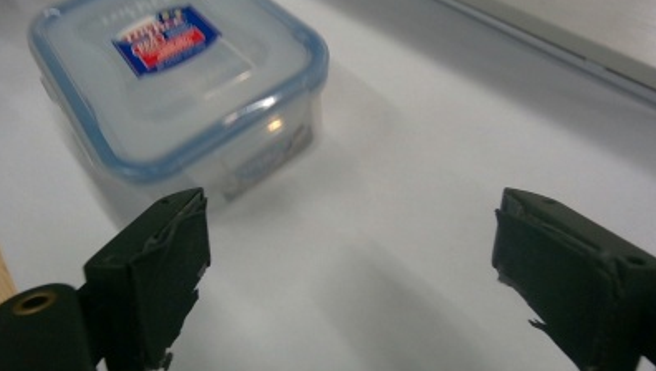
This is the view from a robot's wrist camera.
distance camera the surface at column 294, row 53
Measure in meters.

Maybe 0.139 m.

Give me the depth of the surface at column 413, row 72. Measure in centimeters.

Approximately 20.0 cm.

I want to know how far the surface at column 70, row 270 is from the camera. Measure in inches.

About 5.9 in.

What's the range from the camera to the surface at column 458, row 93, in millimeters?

Estimated at 190 mm.

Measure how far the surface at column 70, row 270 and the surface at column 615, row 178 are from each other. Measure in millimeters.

I get 239 mm.

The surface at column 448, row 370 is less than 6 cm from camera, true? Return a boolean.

false

